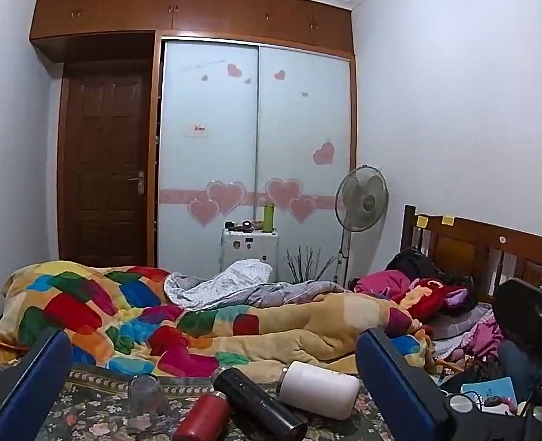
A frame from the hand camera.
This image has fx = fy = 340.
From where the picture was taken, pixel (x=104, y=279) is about 108 cm away.
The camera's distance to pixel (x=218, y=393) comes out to 51 cm.
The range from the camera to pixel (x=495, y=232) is 125 cm.
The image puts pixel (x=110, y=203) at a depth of 271 cm.
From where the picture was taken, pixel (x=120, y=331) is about 92 cm away.
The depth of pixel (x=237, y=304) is 110 cm.
